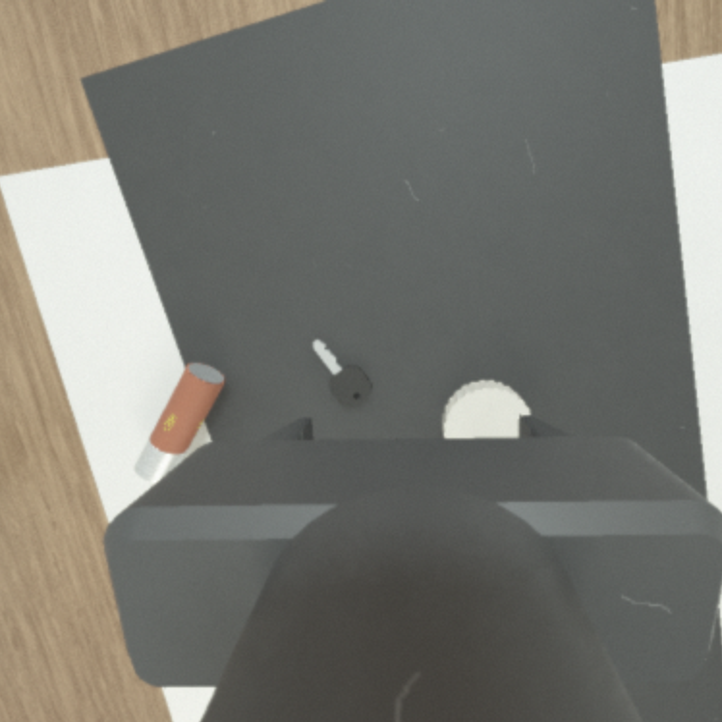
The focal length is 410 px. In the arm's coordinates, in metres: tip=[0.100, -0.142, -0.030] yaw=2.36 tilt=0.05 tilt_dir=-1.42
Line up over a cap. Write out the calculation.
Cap: at (483, 412)
Spot straight below the gripper: (419, 393)
Offset right in the picture ≈ 0.034 m
Offset up in the picture ≈ -0.006 m
Picture right, in the arm's axes = (cos(yaw), sin(yaw)) = (cos(2.36), sin(2.36)) = (-0.710, 0.704)
Picture up, in the arm's axes = (-sin(yaw), cos(yaw)) = (-0.704, -0.710)
Move = offset right * picture right + offset up * picture up = 0.034 * (-0.710, 0.704) + (-0.006) * (-0.704, -0.710) = (-0.020, 0.028) m
Target = tip + move = (0.100, -0.142) + (-0.020, 0.028) = (0.080, -0.114) m
Length of the move = sqrt((-0.020)^2 + 0.028^2) = 0.034 m
Lined up before moving (within 0.02 m)? 0.034 >= 0.02, so no
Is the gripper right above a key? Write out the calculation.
Key: at (344, 379)
Spot straight below the gripper: (419, 393)
Offset right in the picture ≈ -0.042 m
Offset up in the picture ≈ 0.009 m
Picture right, in the arm's axes = (cos(yaw), sin(yaw)) = (cos(2.36), sin(2.36)) = (-0.710, 0.704)
Picture up, in the arm's axes = (-sin(yaw), cos(yaw)) = (-0.704, -0.710)
Move = offset right * picture right + offset up * picture up = -0.042 * (-0.710, 0.704) + 0.009 * (-0.704, -0.710) = (0.023, -0.036) m
Target = tip + move = (0.100, -0.142) + (0.023, -0.036) = (0.123, -0.178) m
Length of the move = sqrt(0.023^2 + (-0.036)^2) = 0.043 m
Lined up (within 0.02 m)? 0.043 >= 0.02, so no
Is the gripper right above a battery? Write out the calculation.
Battery: at (180, 421)
Spot straight below the gripper: (419, 393)
Offset right in the picture ≈ -0.129 m
Offset up in the picture ≈ -0.010 m
Picture right, in the arm's axes = (cos(yaw), sin(yaw)) = (cos(2.36), sin(2.36)) = (-0.710, 0.704)
Picture up, in the arm's axes = (-sin(yaw), cos(yaw)) = (-0.704, -0.710)
Move = offset right * picture right + offset up * picture up = -0.129 * (-0.710, 0.704) + (-0.010) * (-0.704, -0.710) = (0.099, -0.084) m
Target = tip + move = (0.100, -0.142) + (0.099, -0.084) = (0.199, -0.226) m
Length of the move = sqrt(0.099^2 + (-0.084)^2) = 0.130 m
Lined up (within 0.02 m)? 0.130 >= 0.02, so no
